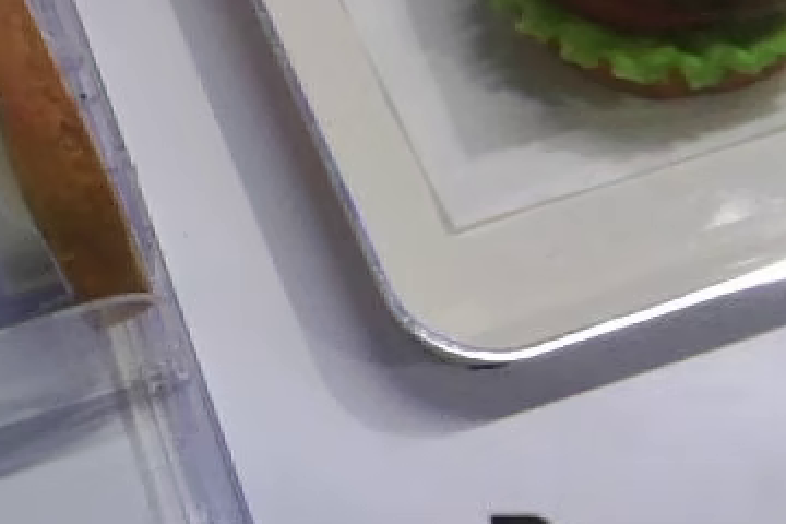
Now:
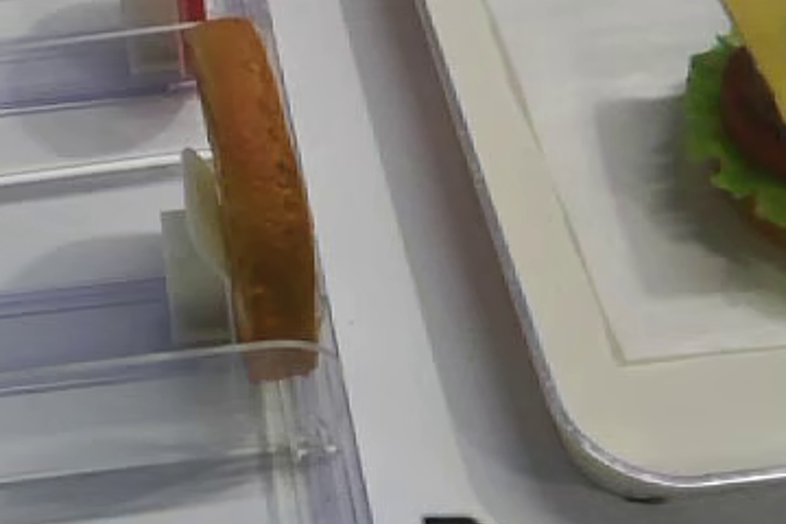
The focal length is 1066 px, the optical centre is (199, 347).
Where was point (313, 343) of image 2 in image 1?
[142, 291]
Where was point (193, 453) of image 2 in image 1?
[48, 405]
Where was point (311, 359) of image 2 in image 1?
[144, 303]
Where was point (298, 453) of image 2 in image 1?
[152, 385]
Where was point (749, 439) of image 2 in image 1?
[579, 288]
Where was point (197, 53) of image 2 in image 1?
out of view
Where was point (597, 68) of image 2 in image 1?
out of view
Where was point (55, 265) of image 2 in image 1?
out of view
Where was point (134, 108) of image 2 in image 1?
out of view
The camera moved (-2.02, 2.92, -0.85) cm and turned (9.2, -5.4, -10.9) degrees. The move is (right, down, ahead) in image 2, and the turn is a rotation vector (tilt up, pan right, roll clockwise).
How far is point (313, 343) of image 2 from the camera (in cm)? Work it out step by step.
Match in image 1: (142, 291)
Lens distortion: small
Without the rotation = (142, 291) rotated by (-9.2, 5.4, 10.9) degrees = (237, 462)
Disparity in y = 462 − 343 = 119 px
Pixels from centre = 462 − 347 = 115 px
Depth = (focal length × move down − pixels from centre × move ahead) / disparity = (1066 × 2.92 − 115 × (-0.85)) / 119 = (3112.72 − (-97.75)) / 119 = 3210.47 / 119 = 27.0 cm
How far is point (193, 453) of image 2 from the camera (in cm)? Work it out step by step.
Match in image 1: (48, 405)
Lens distortion: small
Without the rotation = (48, 405) rotated by (-9.2, 5.4, 10.9) degrees = (122, 557)
Disparity in y = 557 − 453 = 104 px
Pixels from centre = 557 − 347 = 210 px
Depth = (focal length × move down − pixels from centre × move ahead) / disparity = (1066 × 2.92 − 210 × (-0.85)) / 104 = (3112.72 − (-178.5)) / 104 = 3291.22 / 104 = 31.6 cm
